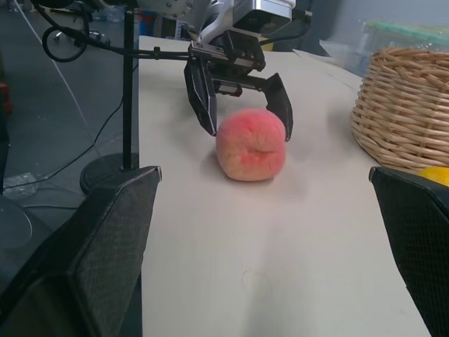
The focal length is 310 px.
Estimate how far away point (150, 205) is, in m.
0.093
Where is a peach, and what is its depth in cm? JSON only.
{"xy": [251, 135], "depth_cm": 24.0}
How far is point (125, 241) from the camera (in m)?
0.072
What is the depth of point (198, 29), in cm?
33.8
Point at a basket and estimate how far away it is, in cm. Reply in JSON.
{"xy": [426, 109], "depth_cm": 27.4}
